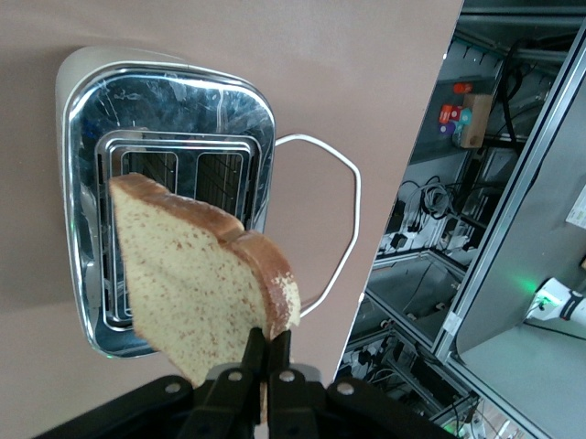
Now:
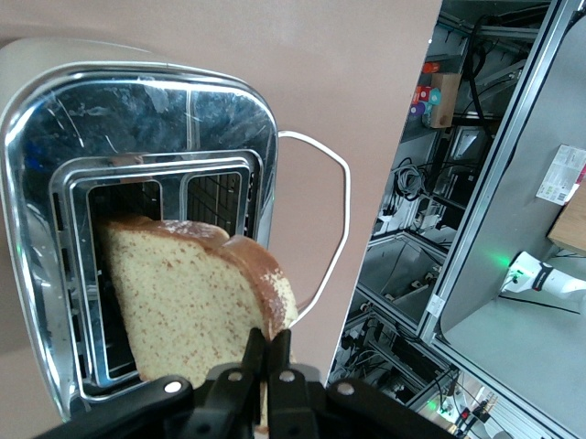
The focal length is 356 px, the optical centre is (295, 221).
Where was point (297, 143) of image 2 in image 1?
[308, 145]
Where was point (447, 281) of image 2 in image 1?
[464, 299]
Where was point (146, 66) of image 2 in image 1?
[172, 66]
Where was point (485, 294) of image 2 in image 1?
[508, 318]
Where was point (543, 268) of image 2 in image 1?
[572, 297]
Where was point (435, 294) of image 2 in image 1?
[452, 311]
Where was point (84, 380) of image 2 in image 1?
[107, 313]
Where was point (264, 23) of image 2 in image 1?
[283, 39]
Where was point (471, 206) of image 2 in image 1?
[492, 225]
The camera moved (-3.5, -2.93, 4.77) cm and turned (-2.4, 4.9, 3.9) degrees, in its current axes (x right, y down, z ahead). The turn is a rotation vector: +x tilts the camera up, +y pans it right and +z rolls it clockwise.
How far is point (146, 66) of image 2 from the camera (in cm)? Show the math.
In image 1: (172, 66)
Lens distortion: small
Corrected for the turn = (172, 66) rotated by (2.4, -4.9, -3.9) degrees = (122, 52)
Parallax in x = 122 - 146 = -24 px
Pixels from centre = 122 - 295 = -173 px
Depth = (focal length * move right - pixels from centre * move ahead) / parallax = (356 * (-3.5) - (-173) * 4.77) / (-24) = (-1246 - (-825.21)) / (-24) = -420.79 / (-24) = 17.5 cm
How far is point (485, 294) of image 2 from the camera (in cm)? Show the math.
In image 1: (508, 318)
Lens distortion: small
Corrected for the turn = (508, 318) rotated by (2.4, -4.9, -3.9) degrees = (472, 285)
Parallax in x = 472 - 485 = -13 px
Pixels from centre = 472 - 295 = 177 px
Depth = (focal length * move right - pixels from centre * move ahead) / parallax = (356 * (-3.5) - 177 * 4.77) / (-13) = (-1246 - 844.29) / (-13) = -2090.29 / (-13) = 160.8 cm
